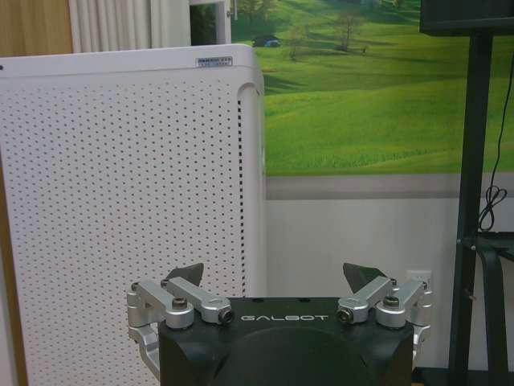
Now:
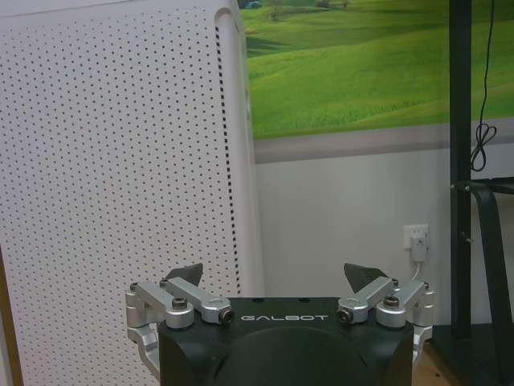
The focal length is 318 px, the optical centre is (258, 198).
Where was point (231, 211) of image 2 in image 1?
[243, 277]
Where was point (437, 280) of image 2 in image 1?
[437, 324]
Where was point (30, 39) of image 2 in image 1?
[57, 100]
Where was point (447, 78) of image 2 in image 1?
[461, 129]
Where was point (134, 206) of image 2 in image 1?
[149, 265]
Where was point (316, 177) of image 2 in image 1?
[324, 217]
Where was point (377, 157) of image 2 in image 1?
[385, 201]
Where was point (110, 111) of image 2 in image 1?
[130, 174]
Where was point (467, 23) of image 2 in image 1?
[485, 84]
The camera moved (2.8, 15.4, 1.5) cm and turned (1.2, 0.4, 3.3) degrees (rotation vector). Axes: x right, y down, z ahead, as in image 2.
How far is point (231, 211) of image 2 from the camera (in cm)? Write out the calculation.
Same point in image 1: (243, 277)
Lens distortion: small
With the camera's turn undone = (243, 277) rotated by (-1.2, -0.4, -3.3) degrees = (245, 285)
Shift in y = 285 - 211 = 74 px
Pixels from centre = 285 - 198 = 87 px
Depth = (focal length * move down - pixels from centre * move ahead) / shift = (318 * 15.4 - 87 * 1.5) / 74 = (4897.2 - 130.5) / 74 = 4766.7 / 74 = 64.4 cm
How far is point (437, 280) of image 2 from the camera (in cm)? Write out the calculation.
Same point in image 1: (437, 324)
Lens distortion: small
With the camera's turn undone = (437, 324) rotated by (-1.2, -0.4, -3.3) degrees = (443, 321)
Shift in y = 321 - 280 = 41 px
Pixels from centre = 321 - 198 = 123 px
Depth = (focal length * move down - pixels from centre * move ahead) / shift = (318 * 15.4 - 123 * 1.5) / 41 = (4897.2 - 184.5) / 41 = 4712.7 / 41 = 114.9 cm
